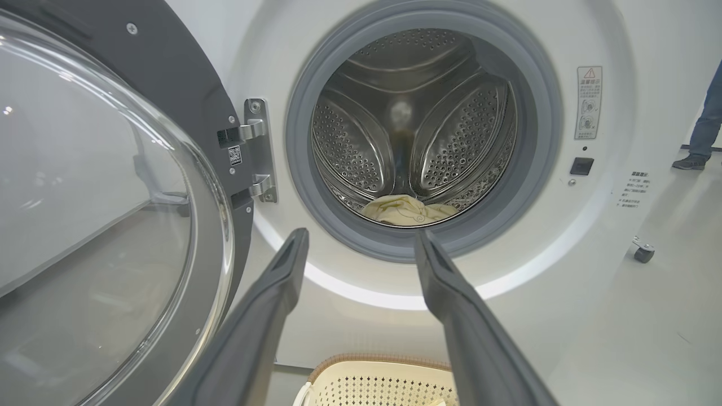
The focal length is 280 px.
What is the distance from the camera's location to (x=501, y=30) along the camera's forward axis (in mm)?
273

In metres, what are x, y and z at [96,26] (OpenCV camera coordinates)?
(-0.163, -0.104, 0.158)

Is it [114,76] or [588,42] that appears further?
[588,42]

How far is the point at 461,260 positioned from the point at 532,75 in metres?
0.258

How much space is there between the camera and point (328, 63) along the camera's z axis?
0.291 meters

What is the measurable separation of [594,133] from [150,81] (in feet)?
1.448

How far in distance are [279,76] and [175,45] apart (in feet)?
0.359

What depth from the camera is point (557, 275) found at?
384mm

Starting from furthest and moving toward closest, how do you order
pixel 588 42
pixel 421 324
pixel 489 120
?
pixel 489 120, pixel 421 324, pixel 588 42

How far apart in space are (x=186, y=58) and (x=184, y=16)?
0.271ft

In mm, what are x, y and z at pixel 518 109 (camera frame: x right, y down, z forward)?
(200, -109, 349)

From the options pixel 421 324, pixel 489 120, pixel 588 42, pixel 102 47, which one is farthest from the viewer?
pixel 489 120

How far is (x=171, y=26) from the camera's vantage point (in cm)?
20.2

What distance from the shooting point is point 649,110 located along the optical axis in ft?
0.924

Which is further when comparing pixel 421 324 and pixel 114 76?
pixel 421 324

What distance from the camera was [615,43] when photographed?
26.7cm

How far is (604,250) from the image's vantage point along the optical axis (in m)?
0.361

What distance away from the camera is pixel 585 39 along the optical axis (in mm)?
272

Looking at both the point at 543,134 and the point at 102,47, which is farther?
the point at 543,134

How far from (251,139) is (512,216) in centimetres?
35.2

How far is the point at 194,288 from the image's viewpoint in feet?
0.903

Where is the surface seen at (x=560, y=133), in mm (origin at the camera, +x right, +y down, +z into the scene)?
(234, -72, 319)

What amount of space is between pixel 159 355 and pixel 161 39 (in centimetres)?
28.2
